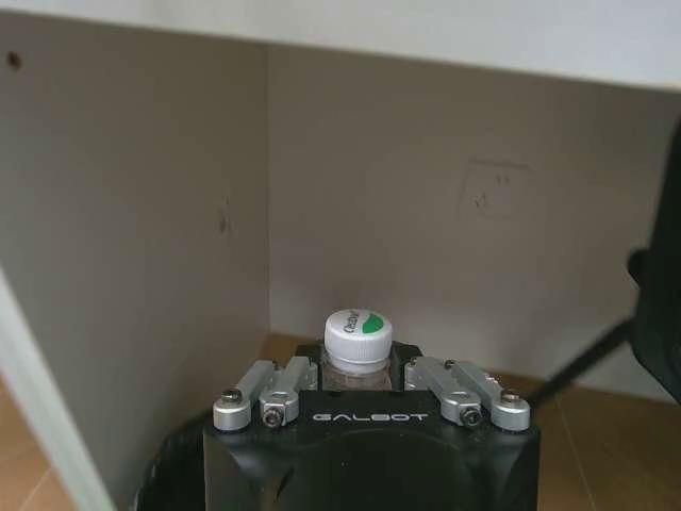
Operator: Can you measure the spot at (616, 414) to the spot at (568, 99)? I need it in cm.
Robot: about 49.7 centimeters
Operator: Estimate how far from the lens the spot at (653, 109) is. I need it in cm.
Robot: about 51.2 centimeters
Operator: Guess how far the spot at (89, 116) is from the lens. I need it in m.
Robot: about 0.246 meters
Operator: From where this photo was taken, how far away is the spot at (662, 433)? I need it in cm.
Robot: about 63.0 centimeters
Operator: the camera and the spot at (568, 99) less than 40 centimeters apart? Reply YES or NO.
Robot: NO
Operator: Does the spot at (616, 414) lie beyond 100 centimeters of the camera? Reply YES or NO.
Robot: NO
